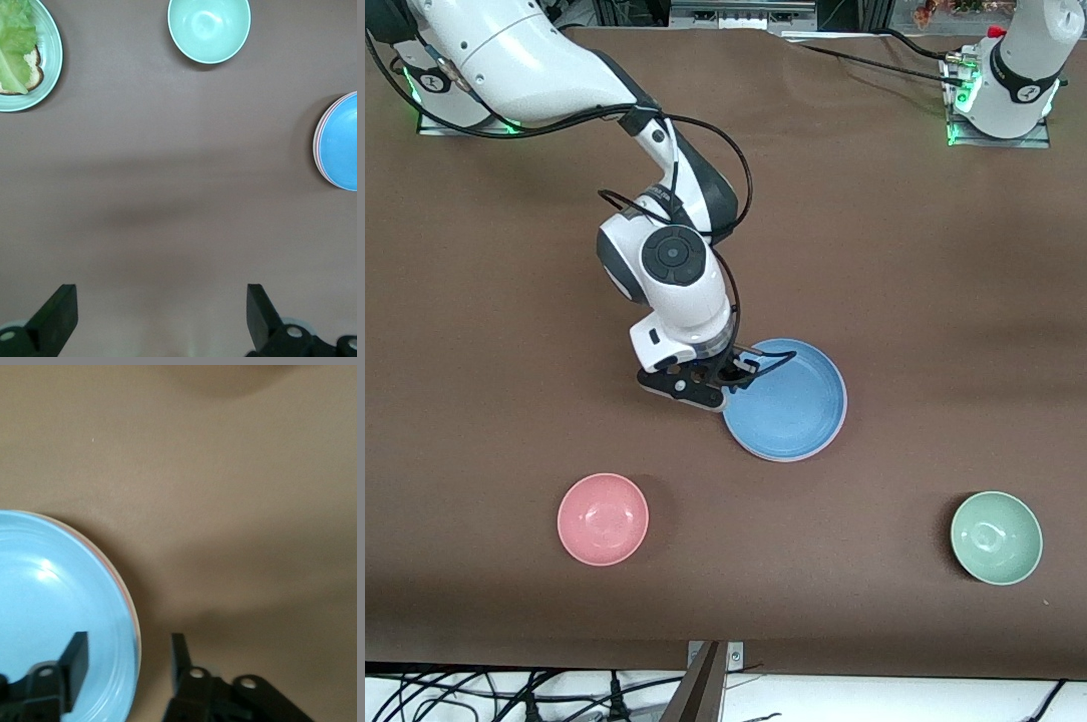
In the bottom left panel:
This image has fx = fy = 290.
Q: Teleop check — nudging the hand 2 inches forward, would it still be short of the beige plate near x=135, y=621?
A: nope
